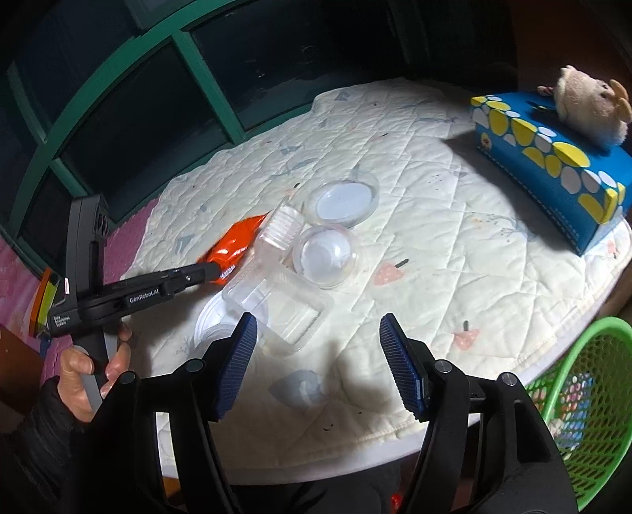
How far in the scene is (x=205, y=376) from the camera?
0.227 ft

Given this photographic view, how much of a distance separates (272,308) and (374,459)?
0.17 m

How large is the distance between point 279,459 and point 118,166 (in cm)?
87.2

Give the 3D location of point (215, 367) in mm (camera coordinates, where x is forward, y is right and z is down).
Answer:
(74, -36, 40)

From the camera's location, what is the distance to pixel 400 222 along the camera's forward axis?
248mm

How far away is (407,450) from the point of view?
0.12 m

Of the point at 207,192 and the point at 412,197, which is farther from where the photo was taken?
the point at 207,192

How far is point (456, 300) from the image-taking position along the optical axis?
0.18 metres

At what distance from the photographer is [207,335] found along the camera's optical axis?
231 mm

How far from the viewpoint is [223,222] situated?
0.38 metres

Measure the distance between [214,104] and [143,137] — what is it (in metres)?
0.26

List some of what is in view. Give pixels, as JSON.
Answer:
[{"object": "green mesh basket", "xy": [584, 391]}, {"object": "green-framed window", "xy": [190, 59]}, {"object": "small plush toy", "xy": [589, 107]}, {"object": "clear tray", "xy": [284, 304]}]

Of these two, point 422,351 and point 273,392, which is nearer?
point 422,351

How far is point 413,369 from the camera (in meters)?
0.07

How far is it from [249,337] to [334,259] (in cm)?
12.3

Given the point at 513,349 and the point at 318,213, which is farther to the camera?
the point at 318,213

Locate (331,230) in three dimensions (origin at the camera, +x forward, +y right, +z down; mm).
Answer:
(236, 14, -24)

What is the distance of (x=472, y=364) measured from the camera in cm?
14.1
